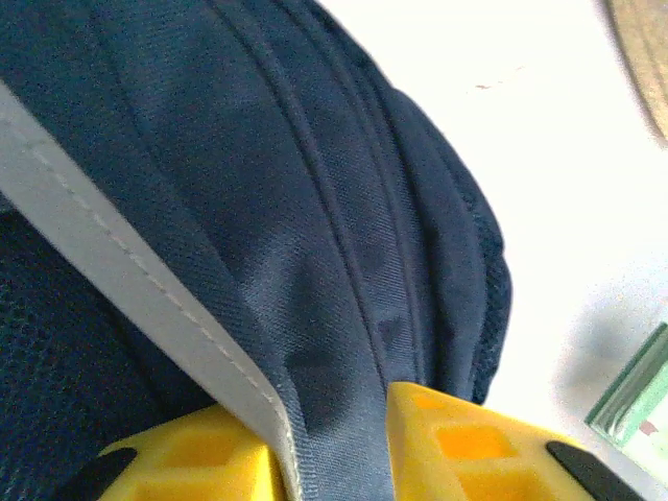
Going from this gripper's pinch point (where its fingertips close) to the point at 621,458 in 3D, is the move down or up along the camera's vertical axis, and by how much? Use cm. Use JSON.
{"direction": "down", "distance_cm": 14.2}

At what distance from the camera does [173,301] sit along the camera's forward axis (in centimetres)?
6.6

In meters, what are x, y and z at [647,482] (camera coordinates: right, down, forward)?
(0.281, 0.209, 0.366)

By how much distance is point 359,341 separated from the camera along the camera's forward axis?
100 mm

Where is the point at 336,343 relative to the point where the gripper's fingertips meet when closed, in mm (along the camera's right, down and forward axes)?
(-1, -13, 2)

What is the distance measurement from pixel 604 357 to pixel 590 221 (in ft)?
0.366

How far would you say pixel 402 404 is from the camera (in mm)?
79

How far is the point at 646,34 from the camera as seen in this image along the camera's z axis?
26.2 cm

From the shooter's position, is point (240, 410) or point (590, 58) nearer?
point (240, 410)

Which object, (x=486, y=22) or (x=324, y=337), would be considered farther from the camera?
(x=486, y=22)

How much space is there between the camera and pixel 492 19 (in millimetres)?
236

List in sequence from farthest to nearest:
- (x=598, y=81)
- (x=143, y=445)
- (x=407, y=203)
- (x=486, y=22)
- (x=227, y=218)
1. (x=598, y=81)
2. (x=486, y=22)
3. (x=407, y=203)
4. (x=227, y=218)
5. (x=143, y=445)

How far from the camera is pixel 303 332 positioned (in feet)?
0.305

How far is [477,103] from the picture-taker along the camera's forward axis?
9.40 inches

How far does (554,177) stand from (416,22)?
0.454 feet

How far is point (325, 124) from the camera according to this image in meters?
0.107

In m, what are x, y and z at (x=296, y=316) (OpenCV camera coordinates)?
(-0.008, 0.015, 0.092)

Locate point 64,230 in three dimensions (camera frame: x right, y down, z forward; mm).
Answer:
(-39, -3, 59)

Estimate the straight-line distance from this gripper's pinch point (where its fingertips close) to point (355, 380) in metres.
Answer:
0.007

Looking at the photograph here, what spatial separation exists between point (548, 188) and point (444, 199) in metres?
0.171

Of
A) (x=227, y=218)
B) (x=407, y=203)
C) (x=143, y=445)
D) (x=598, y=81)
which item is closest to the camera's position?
(x=143, y=445)

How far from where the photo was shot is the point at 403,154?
133 millimetres

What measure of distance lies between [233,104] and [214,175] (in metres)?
0.017

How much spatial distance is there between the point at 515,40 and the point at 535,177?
85mm

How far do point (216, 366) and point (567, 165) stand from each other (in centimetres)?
28.4

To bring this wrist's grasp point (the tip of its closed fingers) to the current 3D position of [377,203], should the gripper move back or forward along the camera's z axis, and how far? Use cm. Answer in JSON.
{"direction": "forward", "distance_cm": 2.2}
